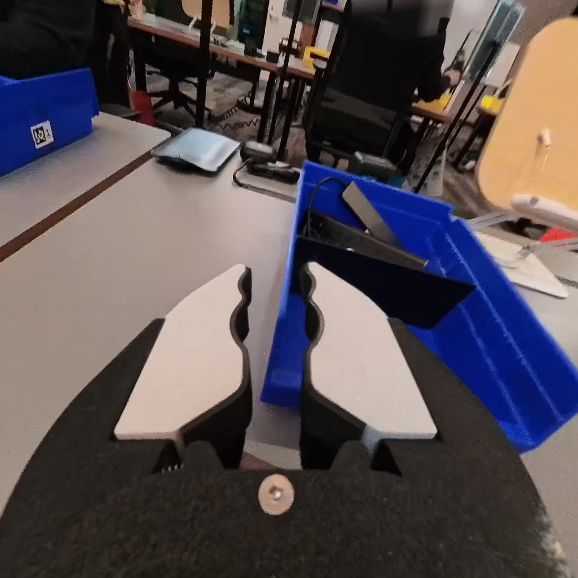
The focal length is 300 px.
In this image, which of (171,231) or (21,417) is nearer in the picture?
(21,417)

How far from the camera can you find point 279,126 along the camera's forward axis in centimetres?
304.6

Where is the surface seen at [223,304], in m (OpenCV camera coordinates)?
(-0.022, 0.005, 0.099)

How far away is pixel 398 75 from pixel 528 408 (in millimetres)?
1702

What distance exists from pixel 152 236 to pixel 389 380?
35.0 centimetres

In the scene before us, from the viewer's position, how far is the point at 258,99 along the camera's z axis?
10.225ft

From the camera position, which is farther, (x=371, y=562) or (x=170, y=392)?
(x=170, y=392)

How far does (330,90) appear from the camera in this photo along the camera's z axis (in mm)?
1566

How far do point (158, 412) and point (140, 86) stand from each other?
3.026 m

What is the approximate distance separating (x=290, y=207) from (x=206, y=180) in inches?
5.89

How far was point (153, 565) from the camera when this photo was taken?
41 millimetres

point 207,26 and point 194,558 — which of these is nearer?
point 194,558

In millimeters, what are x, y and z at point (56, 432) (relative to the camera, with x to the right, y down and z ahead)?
(-49, 30, 61)

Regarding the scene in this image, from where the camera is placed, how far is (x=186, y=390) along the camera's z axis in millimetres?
70

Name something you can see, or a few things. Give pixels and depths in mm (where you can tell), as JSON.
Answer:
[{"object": "thin black cable", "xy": [331, 179]}, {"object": "hub", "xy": [371, 214], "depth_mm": 397}]

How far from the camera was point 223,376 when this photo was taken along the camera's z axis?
0.074 m

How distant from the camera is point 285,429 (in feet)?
0.748

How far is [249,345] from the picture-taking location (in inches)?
10.83
